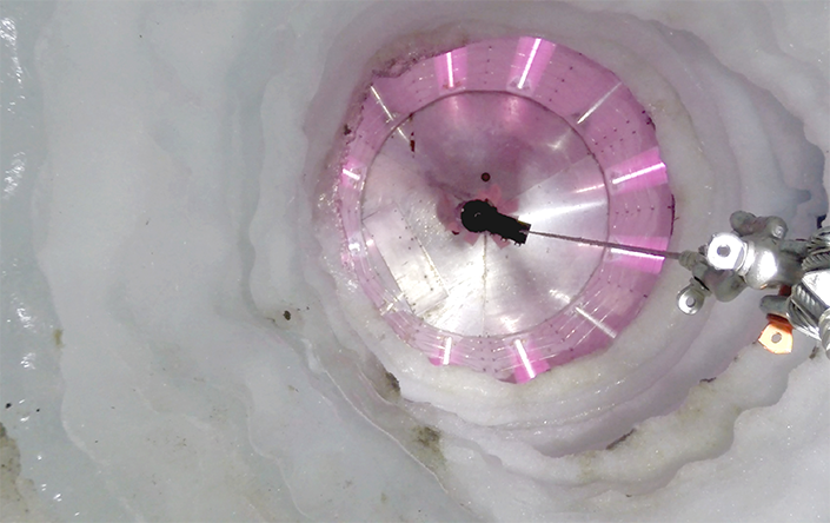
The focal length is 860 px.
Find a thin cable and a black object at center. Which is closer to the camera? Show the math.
Thin cable: pixel (610, 245), depth ≈ 102.6 cm
Black object at center: pixel (492, 222), depth ≈ 133.2 cm
Comparison: 102.6 < 133.2
Answer: thin cable
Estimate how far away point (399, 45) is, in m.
1.32
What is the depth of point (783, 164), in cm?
120.3
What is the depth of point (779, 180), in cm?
120.8
